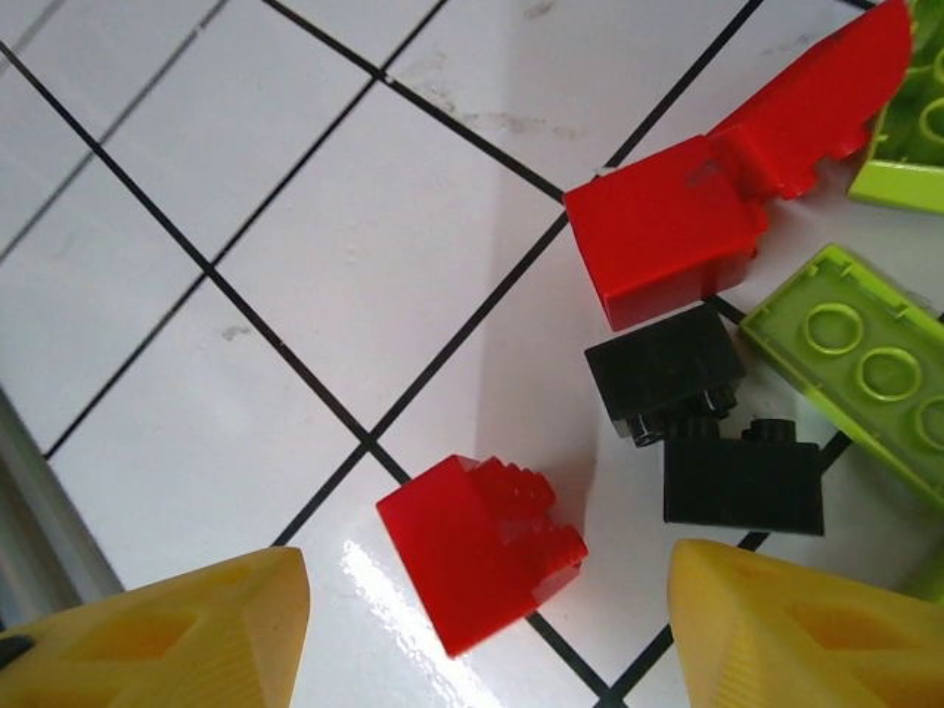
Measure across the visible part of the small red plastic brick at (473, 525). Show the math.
Physical span ≈ 3.1 cm
Edge pixels: (438, 464), (526, 616)
Apparent span = √((526 - 438)² + (616 - 464)²) = 176 px
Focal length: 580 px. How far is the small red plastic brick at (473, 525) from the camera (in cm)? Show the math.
Distance from the camera = focal length × physical span / apparent span = 580 × 3.1 / 176 = 10.2 cm
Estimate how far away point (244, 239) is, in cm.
22.3
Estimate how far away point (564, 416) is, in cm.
17.0
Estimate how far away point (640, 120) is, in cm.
18.6
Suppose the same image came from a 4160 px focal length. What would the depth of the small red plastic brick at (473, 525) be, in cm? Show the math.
Distance from the camera = focal length × physical span / apparent span = 4160 × 3.1 / 176 = 73.3 cm
